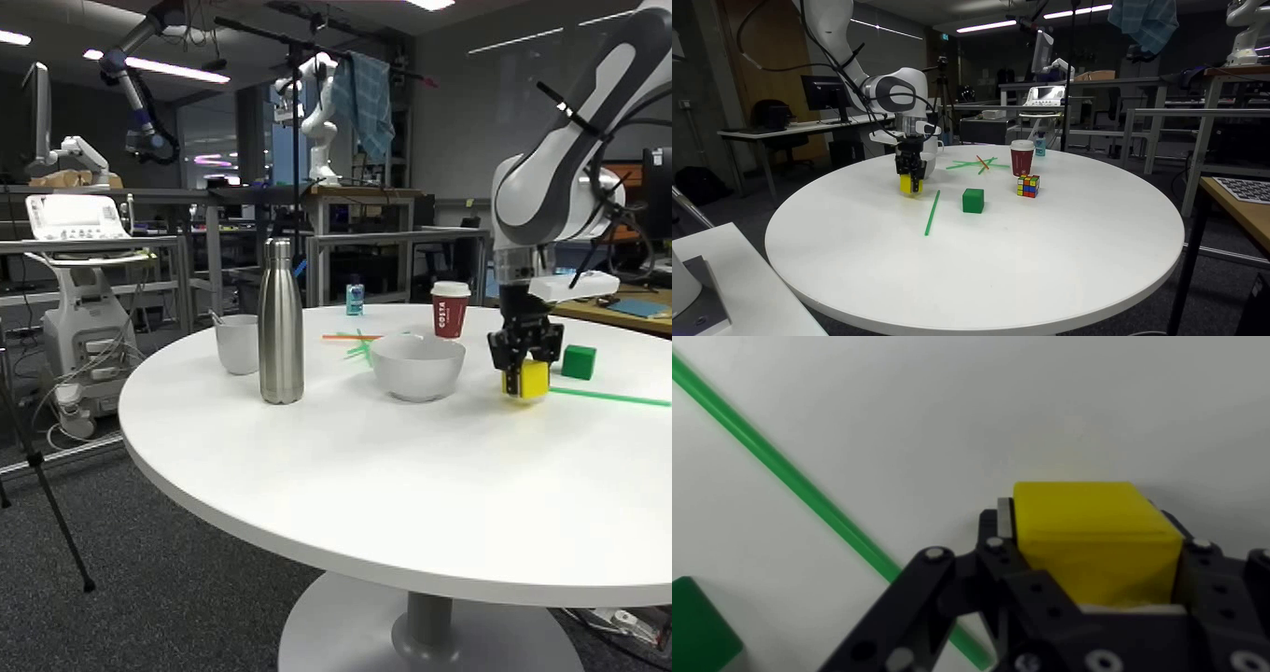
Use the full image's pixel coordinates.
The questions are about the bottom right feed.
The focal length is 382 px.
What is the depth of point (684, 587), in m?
0.20
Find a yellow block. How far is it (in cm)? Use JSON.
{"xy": [1096, 563], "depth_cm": 12.6}
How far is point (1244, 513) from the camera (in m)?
0.18
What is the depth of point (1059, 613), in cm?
8.7
